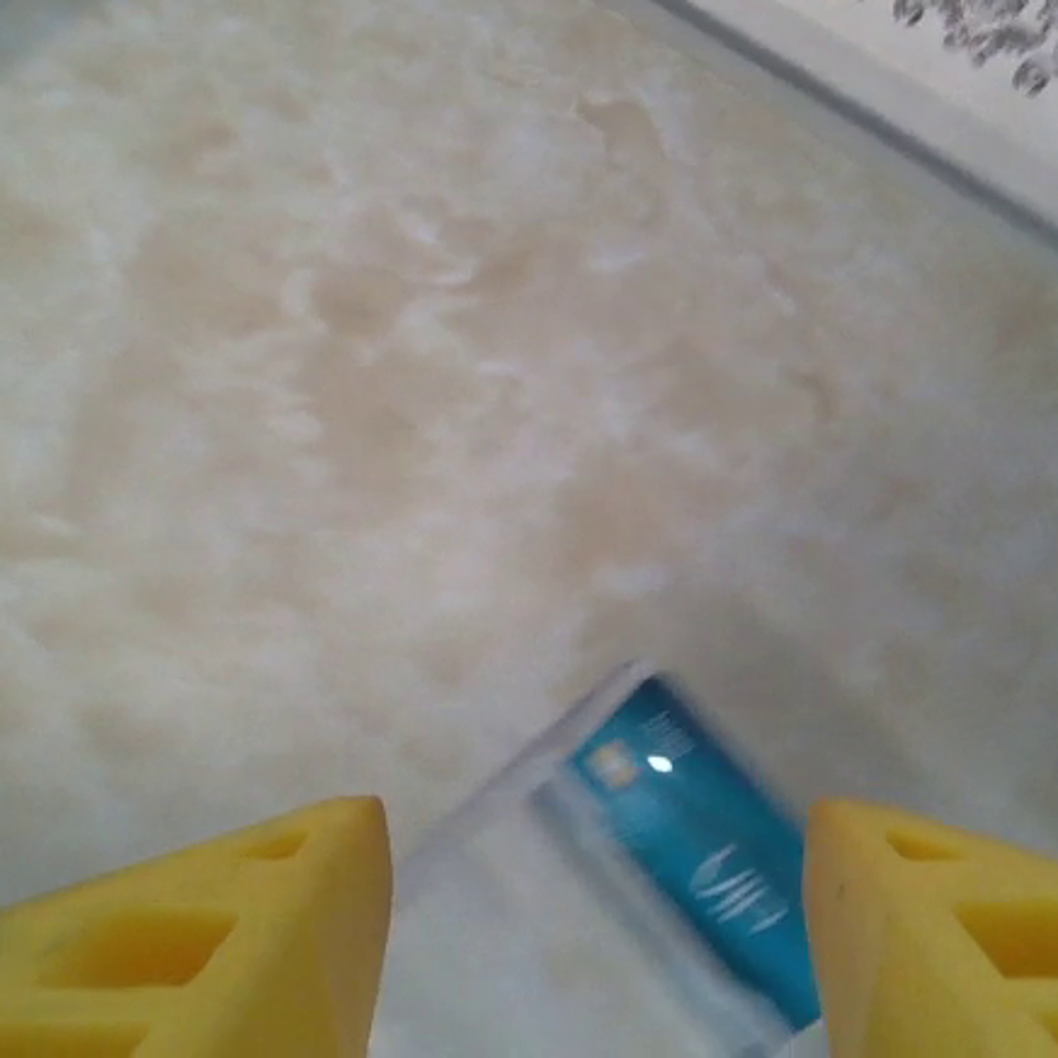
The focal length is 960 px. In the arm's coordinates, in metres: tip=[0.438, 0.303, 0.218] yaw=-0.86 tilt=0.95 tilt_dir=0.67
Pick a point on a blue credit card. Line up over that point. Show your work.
Blue credit card: at (721, 850)
Spot straight below the gripper: (558, 949)
Error right in the picture ≈ 0.040 m
Error up in the picture ≈ 0.020 m
Picture right, in the arm's axes = (cos(yaw), sin(yaw)) = (cos(-0.86), sin(-0.86)) = (0.652, -0.758)
Picture up, in the arm's axes = (-sin(yaw), cos(yaw)) = (0.758, 0.652)
Move = error right * picture right + error up * picture up = 0.040 * (0.652, -0.758) + 0.020 * (0.758, 0.652) = (0.041, -0.017) m
Goal = tip + move = (0.438, 0.303) + (0.041, -0.017) = (0.479, 0.286) m
Distance to move = sqrt(0.041^2 + (-0.017)^2) = 0.044 m
Lined up before moving (within 0.02 m)? 0.044 >= 0.02, so no
